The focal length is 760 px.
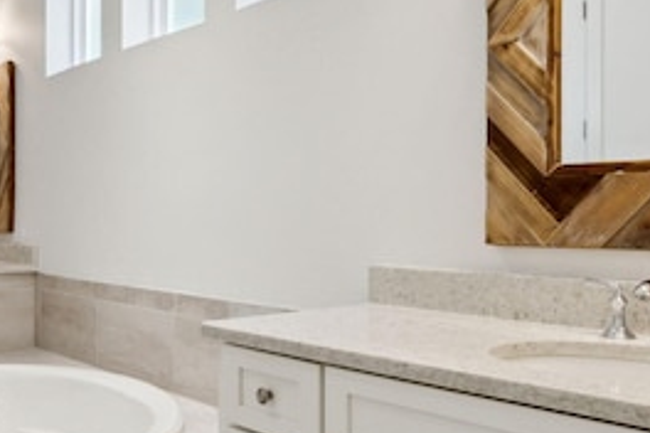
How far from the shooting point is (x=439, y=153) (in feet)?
5.59

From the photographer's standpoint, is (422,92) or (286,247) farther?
(286,247)

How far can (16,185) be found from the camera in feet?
11.4

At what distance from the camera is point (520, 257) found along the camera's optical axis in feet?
5.05

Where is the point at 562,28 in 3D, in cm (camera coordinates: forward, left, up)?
(146, -45, 35)

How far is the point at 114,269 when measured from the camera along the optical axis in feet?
9.14

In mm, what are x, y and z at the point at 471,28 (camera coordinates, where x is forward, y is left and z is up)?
(1638, -308, 397)

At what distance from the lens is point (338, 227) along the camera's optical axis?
193 centimetres

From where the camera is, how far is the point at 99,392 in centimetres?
245

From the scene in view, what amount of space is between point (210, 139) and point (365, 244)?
2.42 ft

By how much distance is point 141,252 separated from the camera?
2654 mm

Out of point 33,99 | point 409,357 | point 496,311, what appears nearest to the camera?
point 409,357

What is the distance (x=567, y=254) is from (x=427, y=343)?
1.32ft

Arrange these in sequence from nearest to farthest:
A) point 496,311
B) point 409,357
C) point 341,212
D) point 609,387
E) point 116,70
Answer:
point 609,387 → point 409,357 → point 496,311 → point 341,212 → point 116,70

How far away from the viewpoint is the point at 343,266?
6.28 ft

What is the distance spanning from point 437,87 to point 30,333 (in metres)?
2.32

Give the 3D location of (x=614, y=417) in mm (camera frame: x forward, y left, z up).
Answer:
(853, -322, -226)

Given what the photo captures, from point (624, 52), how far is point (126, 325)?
6.33 ft

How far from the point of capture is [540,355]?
1.32 metres

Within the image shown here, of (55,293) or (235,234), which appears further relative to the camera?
(55,293)

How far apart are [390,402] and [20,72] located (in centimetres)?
293

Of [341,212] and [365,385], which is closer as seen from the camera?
[365,385]

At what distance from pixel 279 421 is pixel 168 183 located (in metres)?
1.40
